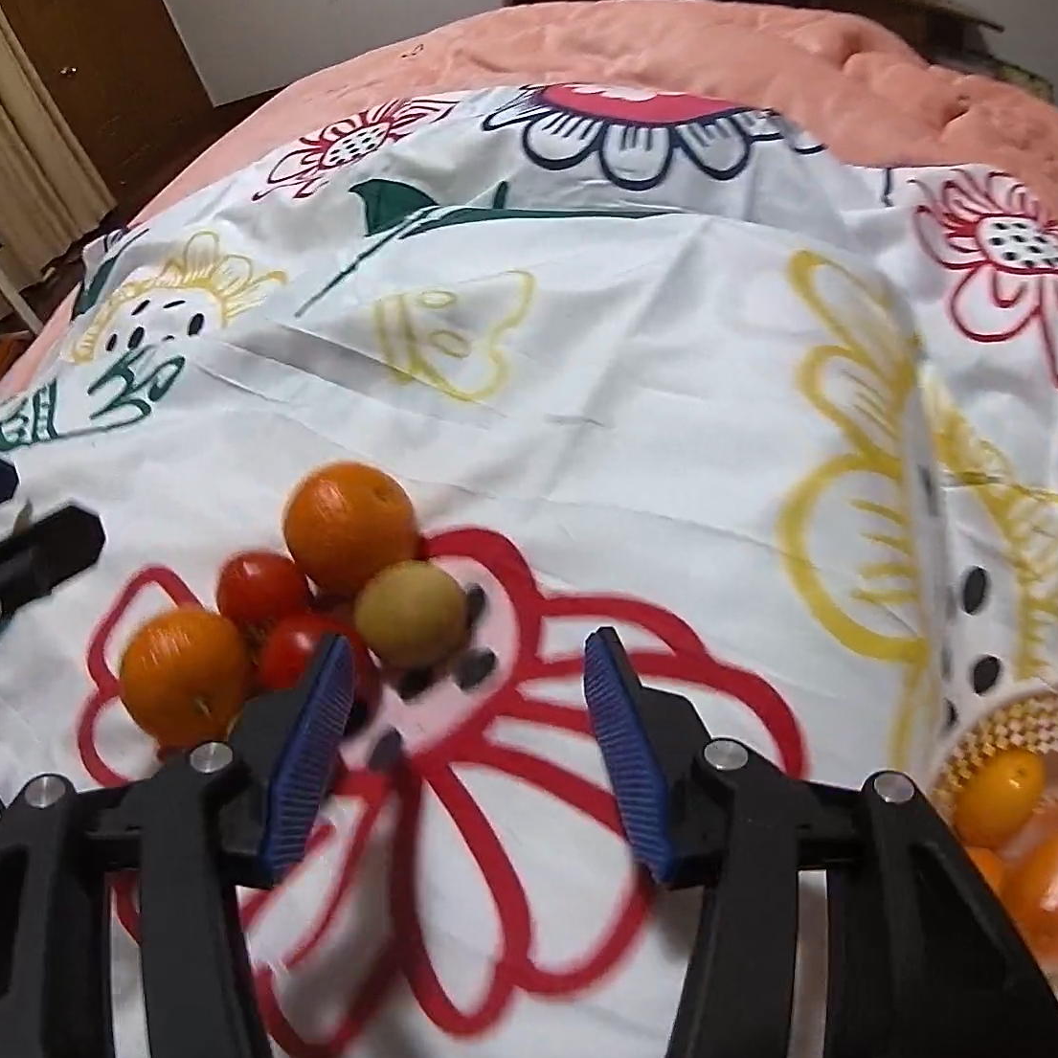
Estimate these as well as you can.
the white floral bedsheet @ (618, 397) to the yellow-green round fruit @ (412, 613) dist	9 cm
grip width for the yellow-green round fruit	3 cm
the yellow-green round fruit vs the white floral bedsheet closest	the yellow-green round fruit
